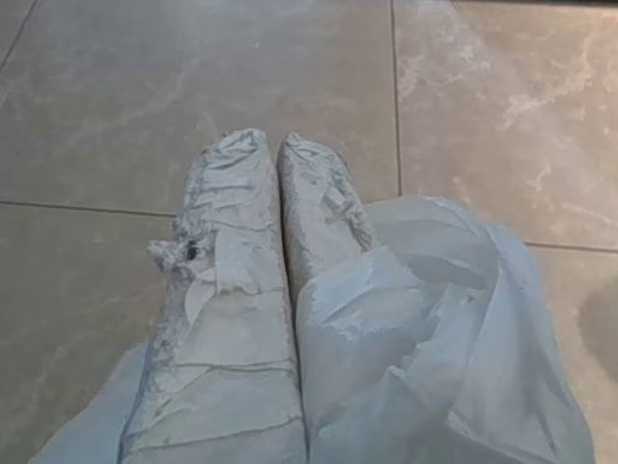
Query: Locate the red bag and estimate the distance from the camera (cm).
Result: This photo doesn't show any red bag.
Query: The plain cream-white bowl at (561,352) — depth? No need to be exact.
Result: No plain cream-white bowl in view, so I can't say.
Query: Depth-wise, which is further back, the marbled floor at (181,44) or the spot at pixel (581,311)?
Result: The marbled floor at (181,44) is further.
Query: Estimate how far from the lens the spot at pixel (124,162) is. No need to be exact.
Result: Around 105 centimeters.
